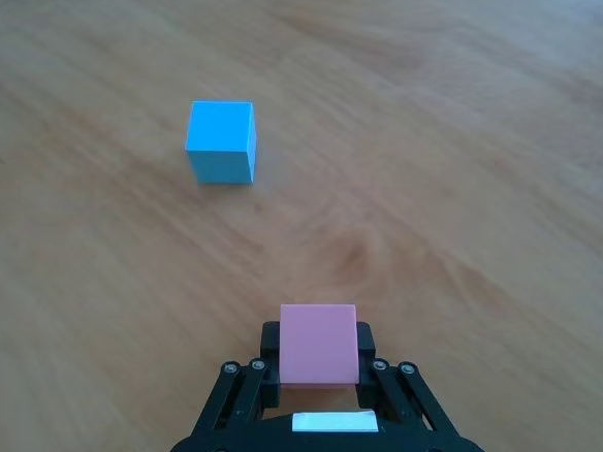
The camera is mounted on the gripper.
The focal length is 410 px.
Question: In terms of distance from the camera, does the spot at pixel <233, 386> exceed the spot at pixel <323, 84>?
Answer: No.

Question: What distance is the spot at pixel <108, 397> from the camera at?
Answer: 171 millimetres.

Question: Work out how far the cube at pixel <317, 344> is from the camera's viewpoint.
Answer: 151 millimetres.

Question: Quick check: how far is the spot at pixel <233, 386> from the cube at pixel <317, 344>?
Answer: 34 millimetres.

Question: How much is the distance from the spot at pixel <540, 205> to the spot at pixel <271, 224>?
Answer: 142 millimetres.

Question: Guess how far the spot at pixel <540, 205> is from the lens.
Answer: 215 millimetres.

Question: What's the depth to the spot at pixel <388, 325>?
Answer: 187 millimetres.

